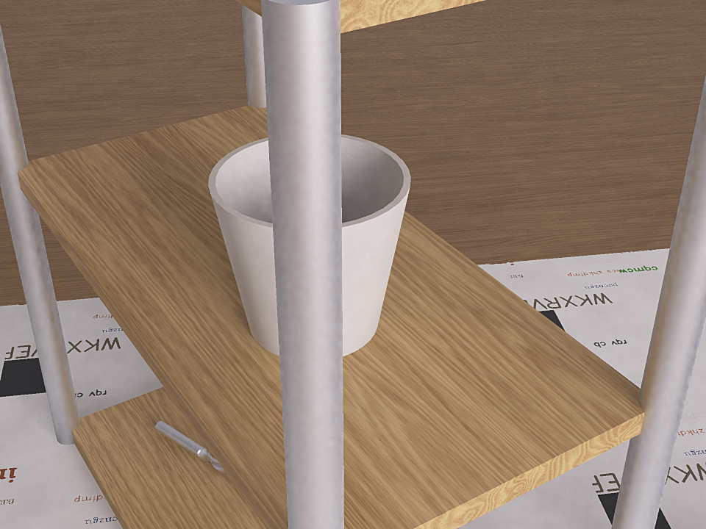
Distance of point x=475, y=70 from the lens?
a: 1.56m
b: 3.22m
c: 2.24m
b
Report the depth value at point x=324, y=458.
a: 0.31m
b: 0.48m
a
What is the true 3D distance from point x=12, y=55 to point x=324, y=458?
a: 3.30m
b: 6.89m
a
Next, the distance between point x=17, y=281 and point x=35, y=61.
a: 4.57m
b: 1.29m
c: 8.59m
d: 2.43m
b
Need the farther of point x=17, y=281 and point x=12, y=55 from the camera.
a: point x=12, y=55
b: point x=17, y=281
a
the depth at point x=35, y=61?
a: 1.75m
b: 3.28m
b
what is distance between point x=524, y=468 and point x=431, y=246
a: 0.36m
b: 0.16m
b
